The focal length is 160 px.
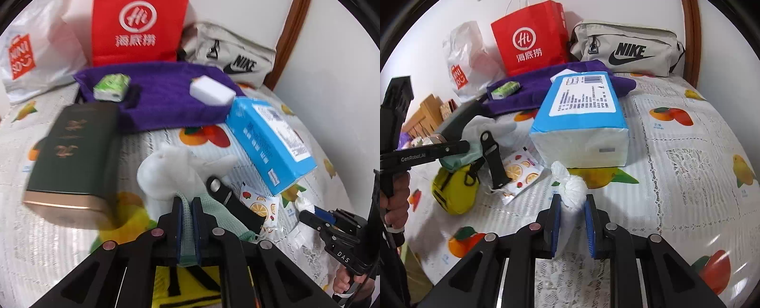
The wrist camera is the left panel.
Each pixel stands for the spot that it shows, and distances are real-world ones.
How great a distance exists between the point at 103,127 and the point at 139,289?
0.128 meters

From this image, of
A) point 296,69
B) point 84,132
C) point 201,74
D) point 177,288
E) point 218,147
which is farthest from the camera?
point 296,69

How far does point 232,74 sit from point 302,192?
0.374 metres

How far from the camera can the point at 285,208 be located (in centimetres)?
18.5

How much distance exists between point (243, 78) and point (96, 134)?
468 mm

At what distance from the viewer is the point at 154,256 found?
60 mm

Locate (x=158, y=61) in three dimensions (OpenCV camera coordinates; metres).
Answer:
(-0.075, -0.226, 0.325)

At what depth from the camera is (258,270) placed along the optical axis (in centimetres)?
5.1

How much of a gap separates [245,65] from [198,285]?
520mm

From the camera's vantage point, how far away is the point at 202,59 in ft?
1.230

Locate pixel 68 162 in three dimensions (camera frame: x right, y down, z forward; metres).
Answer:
(-0.092, 0.005, 0.091)

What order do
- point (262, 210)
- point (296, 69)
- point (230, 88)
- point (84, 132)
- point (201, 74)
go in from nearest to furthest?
point (84, 132) → point (262, 210) → point (230, 88) → point (201, 74) → point (296, 69)

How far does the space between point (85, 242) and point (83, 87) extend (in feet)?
0.820

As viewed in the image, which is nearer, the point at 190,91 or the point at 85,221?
the point at 85,221

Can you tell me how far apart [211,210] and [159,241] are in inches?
2.38

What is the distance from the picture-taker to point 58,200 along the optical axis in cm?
7.3

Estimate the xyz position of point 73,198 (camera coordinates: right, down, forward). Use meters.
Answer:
(-0.077, 0.028, 0.078)

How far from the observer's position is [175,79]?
337 millimetres

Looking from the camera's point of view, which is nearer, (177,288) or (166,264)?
(166,264)

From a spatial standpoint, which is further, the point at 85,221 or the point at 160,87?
the point at 160,87

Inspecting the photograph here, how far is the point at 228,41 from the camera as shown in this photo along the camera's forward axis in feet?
1.138

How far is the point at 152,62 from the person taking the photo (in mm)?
319

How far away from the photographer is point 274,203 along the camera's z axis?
0.186 metres
